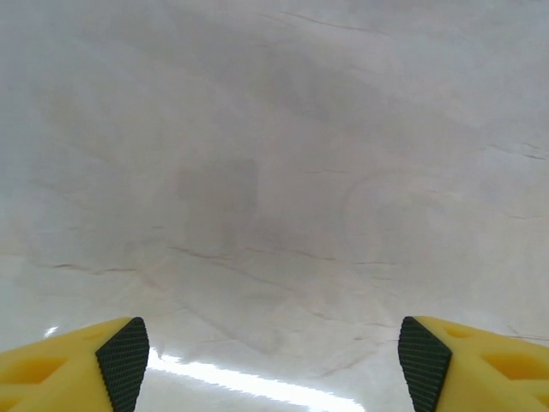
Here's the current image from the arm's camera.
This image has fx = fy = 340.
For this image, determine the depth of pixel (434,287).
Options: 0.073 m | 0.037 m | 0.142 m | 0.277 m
0.142 m
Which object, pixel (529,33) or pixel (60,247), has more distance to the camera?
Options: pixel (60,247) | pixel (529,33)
pixel (529,33)
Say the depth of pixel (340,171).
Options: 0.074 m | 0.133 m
0.133 m
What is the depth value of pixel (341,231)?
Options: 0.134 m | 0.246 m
0.134 m
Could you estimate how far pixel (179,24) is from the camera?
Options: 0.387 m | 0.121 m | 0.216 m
0.121 m
